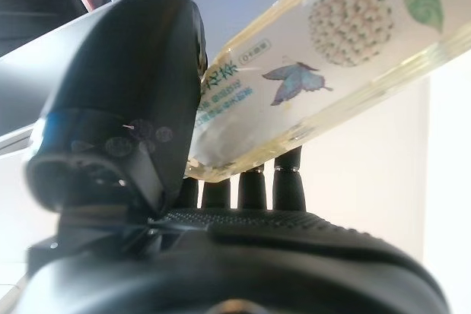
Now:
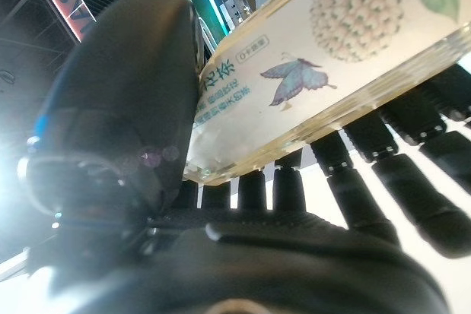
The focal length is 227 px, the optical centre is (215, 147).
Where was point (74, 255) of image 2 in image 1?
moved
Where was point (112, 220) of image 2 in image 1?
moved
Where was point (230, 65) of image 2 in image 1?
moved
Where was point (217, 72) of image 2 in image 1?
moved
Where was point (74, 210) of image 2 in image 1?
moved
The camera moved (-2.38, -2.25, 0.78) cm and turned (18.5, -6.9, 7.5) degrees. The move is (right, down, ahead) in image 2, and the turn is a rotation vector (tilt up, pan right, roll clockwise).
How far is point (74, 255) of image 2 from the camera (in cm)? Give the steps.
Same point in image 1: it moved, so can't triangulate
Estimated depth ≈ 5.2 cm
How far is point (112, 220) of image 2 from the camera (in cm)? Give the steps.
Same point in image 1: it moved, so can't triangulate
Estimated depth ≈ 5.4 cm
